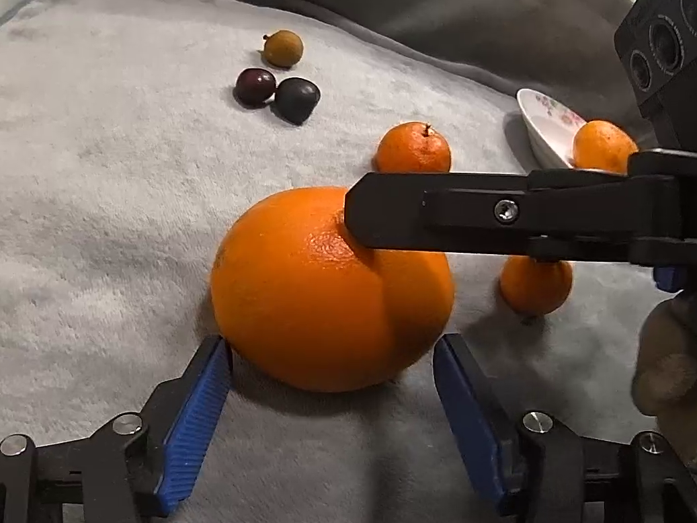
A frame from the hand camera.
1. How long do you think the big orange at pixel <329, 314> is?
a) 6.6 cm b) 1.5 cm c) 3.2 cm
a
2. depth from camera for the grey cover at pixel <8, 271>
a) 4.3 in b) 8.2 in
a
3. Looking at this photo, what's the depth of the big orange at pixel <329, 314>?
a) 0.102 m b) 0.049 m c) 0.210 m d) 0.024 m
a
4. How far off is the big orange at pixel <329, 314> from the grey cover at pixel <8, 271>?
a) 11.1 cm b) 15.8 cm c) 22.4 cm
a
